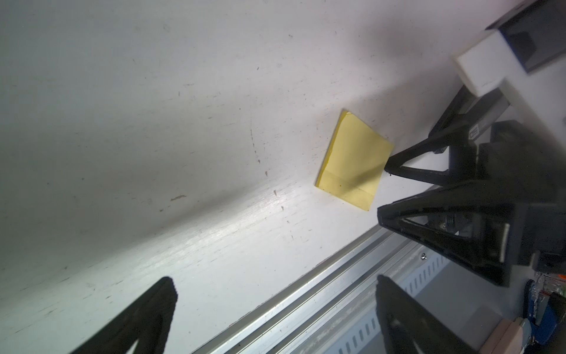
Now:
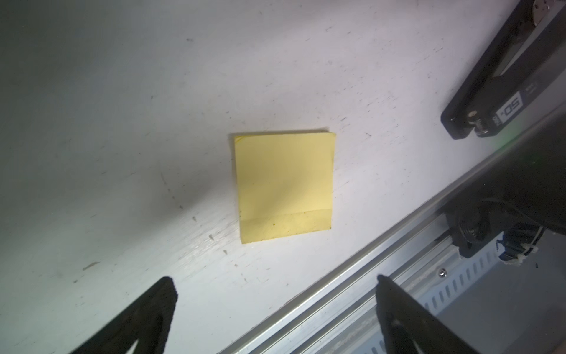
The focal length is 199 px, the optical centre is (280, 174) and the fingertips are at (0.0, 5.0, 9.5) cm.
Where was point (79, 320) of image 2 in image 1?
[153, 251]
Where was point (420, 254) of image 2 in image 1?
[408, 240]
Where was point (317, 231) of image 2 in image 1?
[359, 208]
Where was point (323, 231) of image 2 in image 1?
[362, 210]
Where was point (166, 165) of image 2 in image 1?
[256, 123]
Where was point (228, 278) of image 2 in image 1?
[280, 232]
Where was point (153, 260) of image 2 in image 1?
[227, 204]
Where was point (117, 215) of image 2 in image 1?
[211, 156]
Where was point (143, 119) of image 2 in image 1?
[248, 83]
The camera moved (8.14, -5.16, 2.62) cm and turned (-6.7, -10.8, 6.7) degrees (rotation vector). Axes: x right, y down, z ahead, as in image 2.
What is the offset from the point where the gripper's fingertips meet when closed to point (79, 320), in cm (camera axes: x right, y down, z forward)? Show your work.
In image 1: (153, 251)
Lens distortion: small
With the camera's turn undone = (153, 251) rotated by (6.7, 10.8, -6.7) degrees = (211, 230)
Disparity in x = 211 - 79 = 132 px
Pixels from centre = 211 - 280 = -69 px
Depth = (focal length * move right - pixels from centre * move ahead) / disparity = (199 * 8.14 - (-69) * 2.62) / 132 = (1619.86 - (-180.78)) / 132 = 1800.64 / 132 = 13.6 cm
Right of the camera ~ -13.8 cm
Down from the camera ~ 9.4 cm
Offset = (right, down, depth) - fingertips = (-13.8, 9.4, 13.6) - (0.0, 5.0, 9.5) = (-13.8, 4.4, 4.1) cm
Would the fingertips close on that exact spot? no
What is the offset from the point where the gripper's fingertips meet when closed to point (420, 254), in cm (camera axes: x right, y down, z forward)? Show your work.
In image 1: (408, 240)
Lens distortion: small
With the camera's turn undone = (408, 240) rotated by (6.7, 10.8, -6.7) degrees = (471, 204)
Disparity in x = 471 - 420 = 51 px
Pixels from centre = 471 - 280 = 191 px
Depth = (focal length * move right - pixels from centre * move ahead) / disparity = (199 * 8.14 - 191 * 2.62) / 51 = (1619.86 - 500.42) / 51 = 1119.44 / 51 = 21.9 cm
Right of the camera ~ 15.5 cm
Down from the camera ~ 8.3 cm
Offset = (right, down, depth) - fingertips = (15.5, 8.3, 21.9) - (0.0, 5.0, 9.5) = (15.5, 3.3, 12.4) cm
Would the fingertips close on that exact spot? no
